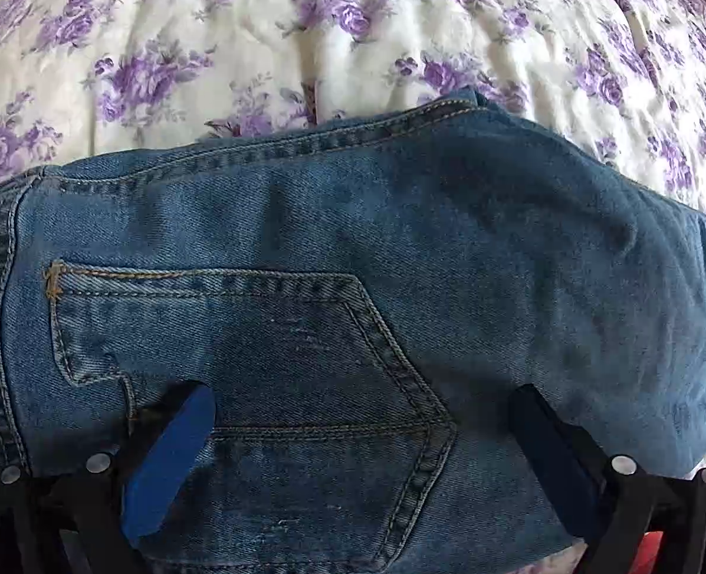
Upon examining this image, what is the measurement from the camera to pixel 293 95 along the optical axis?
0.132 metres

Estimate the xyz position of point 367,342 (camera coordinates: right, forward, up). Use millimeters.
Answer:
(4, 106, -16)

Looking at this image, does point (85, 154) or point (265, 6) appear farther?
point (265, 6)

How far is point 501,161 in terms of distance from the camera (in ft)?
0.350

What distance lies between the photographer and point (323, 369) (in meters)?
0.105

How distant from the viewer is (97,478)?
0.056 m

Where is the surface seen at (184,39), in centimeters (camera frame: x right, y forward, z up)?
(-8.0, 12.8, 11.6)

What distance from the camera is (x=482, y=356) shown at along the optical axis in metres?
0.106

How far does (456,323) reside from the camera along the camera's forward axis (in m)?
0.106

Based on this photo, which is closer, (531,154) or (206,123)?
(531,154)

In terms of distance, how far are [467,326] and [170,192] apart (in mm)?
103

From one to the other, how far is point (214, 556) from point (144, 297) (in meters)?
0.085

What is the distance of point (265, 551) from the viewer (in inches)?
3.50

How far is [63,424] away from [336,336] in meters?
0.100

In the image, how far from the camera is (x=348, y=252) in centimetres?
10.7

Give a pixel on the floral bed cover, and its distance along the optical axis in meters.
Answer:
[306,20], 0.137 meters

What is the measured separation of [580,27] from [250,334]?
26.4 cm

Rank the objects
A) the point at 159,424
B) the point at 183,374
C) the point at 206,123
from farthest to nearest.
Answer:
the point at 206,123 > the point at 183,374 > the point at 159,424
